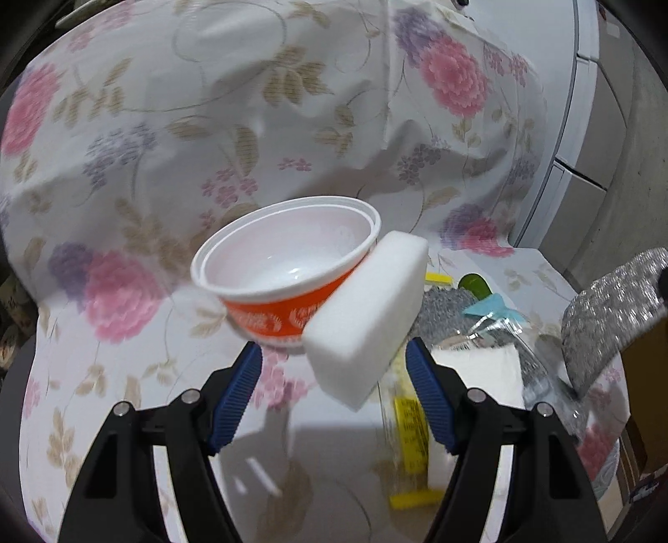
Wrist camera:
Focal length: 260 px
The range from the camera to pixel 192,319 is 21.3 centimetres.
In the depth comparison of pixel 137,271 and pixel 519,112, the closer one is pixel 137,271.
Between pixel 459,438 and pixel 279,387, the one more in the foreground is pixel 459,438.
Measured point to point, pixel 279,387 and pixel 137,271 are 18.8 centimetres apart.
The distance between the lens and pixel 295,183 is 23.7 centimetres.
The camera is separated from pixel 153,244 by 20.0 centimetres.
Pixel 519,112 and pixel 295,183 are 34.5 centimetres apart.
